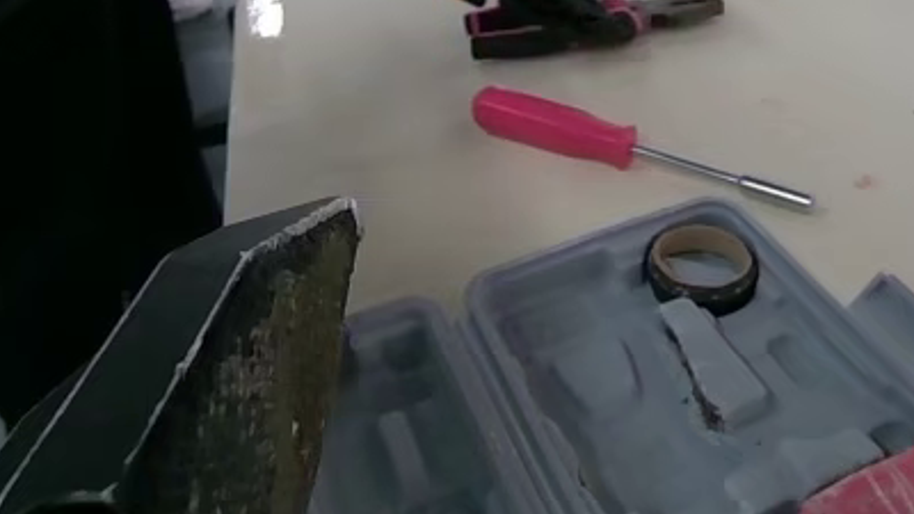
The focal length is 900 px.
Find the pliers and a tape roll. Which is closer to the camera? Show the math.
Pliers: at (510, 33), depth ~ 50.3 cm
Tape roll: at (723, 298), depth ~ 33.6 cm
Compare the depths: 33.6 < 50.3
Closer: tape roll
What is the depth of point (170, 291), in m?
0.068
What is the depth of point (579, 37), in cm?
50.8
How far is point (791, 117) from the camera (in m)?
0.472
